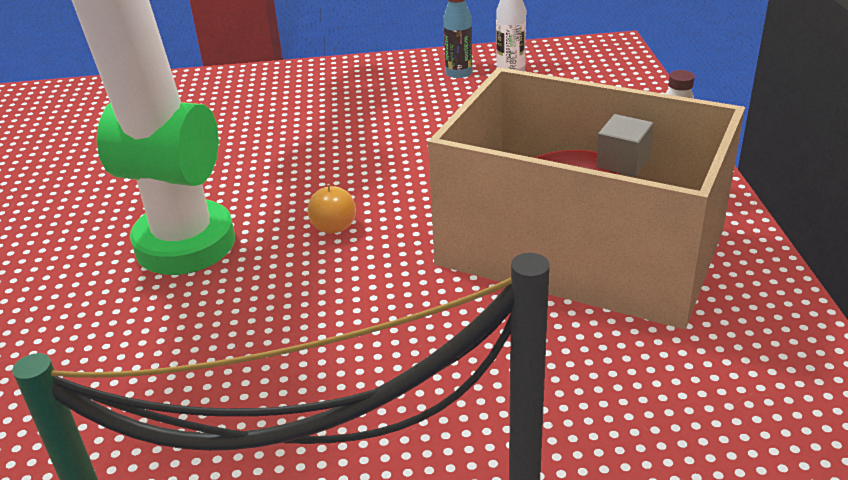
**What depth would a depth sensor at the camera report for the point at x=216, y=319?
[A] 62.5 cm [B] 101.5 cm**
B

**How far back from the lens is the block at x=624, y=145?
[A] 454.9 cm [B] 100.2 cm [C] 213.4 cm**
B

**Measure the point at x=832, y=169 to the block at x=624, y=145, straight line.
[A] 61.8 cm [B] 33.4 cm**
A

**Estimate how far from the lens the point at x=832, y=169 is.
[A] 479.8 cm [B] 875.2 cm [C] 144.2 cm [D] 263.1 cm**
C

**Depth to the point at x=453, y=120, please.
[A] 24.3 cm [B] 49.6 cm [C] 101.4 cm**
C

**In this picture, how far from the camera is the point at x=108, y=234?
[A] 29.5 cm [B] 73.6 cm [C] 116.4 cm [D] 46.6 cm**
C

